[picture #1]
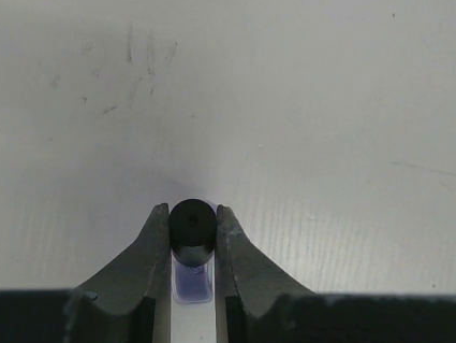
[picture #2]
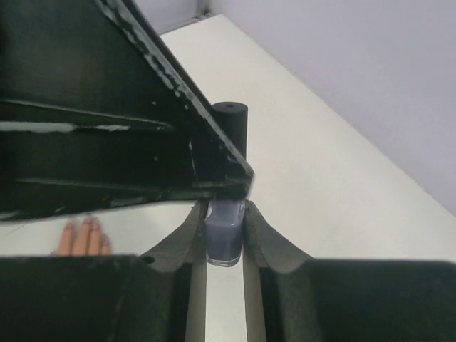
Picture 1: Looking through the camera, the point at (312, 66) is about 8.3 inches away.
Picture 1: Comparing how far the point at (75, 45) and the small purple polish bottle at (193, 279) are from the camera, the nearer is the small purple polish bottle at (193, 279).
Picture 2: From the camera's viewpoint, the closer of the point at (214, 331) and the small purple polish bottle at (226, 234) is the small purple polish bottle at (226, 234).
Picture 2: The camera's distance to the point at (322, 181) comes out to 22.7 inches.
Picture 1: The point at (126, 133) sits 7.9 inches from the camera.
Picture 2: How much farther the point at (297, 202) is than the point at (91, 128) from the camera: 18.5 inches.
